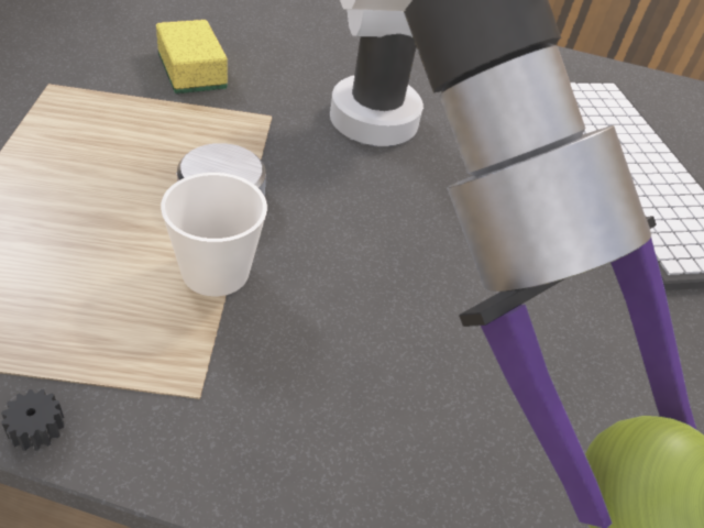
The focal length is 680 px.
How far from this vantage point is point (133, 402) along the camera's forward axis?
1.656 ft

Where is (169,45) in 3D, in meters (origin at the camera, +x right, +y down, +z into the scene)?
(-0.213, -0.255, 0.789)

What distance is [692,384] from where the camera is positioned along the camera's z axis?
59.0 cm

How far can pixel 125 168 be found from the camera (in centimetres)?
68.5

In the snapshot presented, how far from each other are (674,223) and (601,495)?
0.488 metres

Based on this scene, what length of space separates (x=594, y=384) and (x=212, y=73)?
0.535 metres

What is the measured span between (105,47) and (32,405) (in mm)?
532

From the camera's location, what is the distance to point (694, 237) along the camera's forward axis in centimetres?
70.7

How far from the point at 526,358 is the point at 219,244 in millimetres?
296

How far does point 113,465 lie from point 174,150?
36.1cm

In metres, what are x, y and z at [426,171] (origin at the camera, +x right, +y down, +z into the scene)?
(0.082, -0.103, 0.753)

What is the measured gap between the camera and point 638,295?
0.352m

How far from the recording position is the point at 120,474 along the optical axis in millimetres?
464

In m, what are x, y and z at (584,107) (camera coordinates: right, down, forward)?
(0.293, -0.198, 0.863)

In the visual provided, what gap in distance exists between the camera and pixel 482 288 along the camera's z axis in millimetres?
637

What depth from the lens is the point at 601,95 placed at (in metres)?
0.888

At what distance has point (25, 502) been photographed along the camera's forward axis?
1.322 meters

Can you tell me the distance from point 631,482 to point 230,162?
47.1 cm
